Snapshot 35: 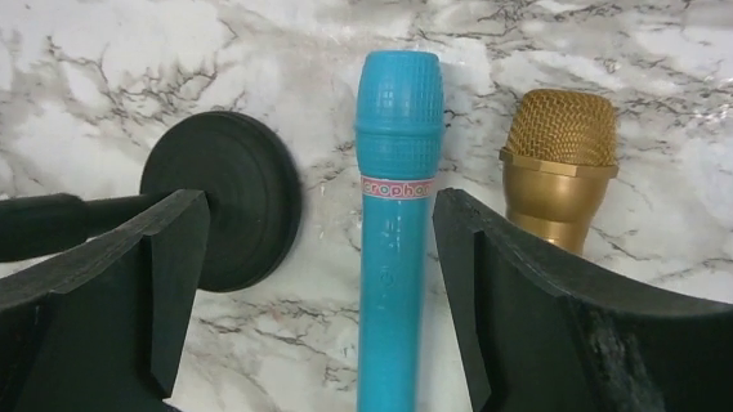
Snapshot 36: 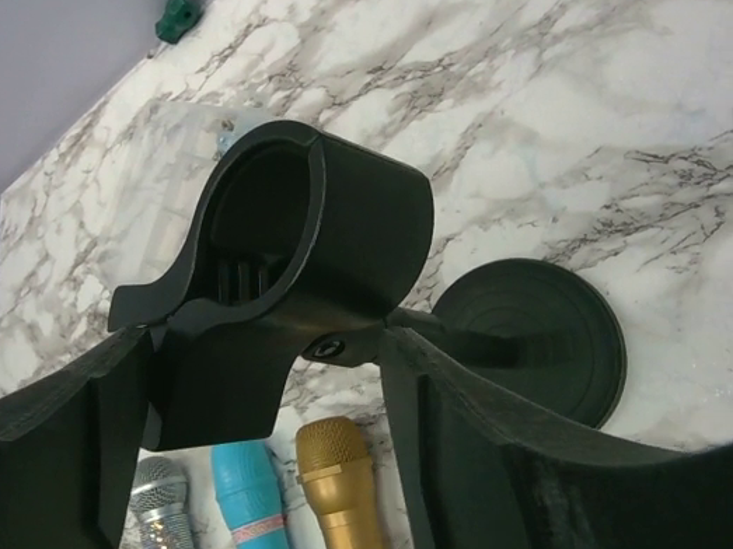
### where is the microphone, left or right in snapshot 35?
right

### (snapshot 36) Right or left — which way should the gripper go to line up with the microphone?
left

